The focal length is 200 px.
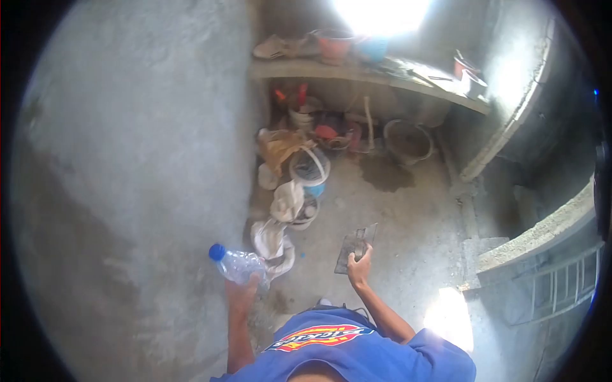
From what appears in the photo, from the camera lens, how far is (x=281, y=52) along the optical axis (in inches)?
44.98

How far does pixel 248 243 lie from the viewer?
149.7cm

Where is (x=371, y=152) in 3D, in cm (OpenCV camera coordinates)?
(63.7, -38.9, 191.5)

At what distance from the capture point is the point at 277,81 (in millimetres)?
1660

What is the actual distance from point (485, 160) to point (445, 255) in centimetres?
109.9

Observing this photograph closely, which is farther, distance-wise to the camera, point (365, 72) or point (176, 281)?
point (365, 72)

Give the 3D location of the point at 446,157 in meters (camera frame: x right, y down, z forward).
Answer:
(1.482, -0.356, 1.717)

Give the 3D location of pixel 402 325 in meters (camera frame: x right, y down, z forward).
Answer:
(0.223, 0.324, 0.349)

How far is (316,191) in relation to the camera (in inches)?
60.92

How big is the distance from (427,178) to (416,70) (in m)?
1.073

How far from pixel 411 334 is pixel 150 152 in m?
0.913

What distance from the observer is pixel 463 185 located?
1.635 metres

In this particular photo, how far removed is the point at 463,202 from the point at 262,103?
7.355ft

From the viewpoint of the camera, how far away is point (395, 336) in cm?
33.3

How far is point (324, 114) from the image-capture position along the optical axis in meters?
1.598

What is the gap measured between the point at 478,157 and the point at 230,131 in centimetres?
227.3

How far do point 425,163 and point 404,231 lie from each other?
797mm

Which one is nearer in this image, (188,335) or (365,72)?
(188,335)

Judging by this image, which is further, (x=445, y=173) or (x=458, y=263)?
(x=445, y=173)

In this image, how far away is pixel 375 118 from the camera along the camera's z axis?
1.901 meters

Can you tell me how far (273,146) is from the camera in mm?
1486

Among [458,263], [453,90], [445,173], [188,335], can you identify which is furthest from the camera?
[445,173]

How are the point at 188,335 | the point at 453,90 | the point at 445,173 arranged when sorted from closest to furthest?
the point at 188,335, the point at 453,90, the point at 445,173
